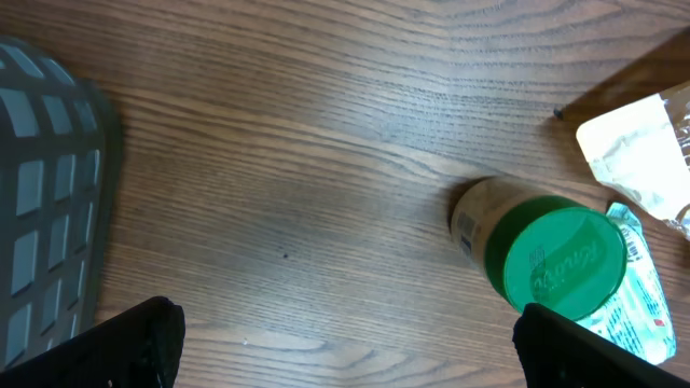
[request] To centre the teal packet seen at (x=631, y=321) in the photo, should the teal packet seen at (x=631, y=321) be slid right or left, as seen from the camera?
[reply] left
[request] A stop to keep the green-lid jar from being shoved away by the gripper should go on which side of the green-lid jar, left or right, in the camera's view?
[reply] right
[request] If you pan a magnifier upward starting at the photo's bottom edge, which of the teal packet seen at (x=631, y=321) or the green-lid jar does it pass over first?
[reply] the teal packet
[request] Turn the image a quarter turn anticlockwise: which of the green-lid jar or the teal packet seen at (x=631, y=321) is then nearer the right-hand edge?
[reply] the teal packet
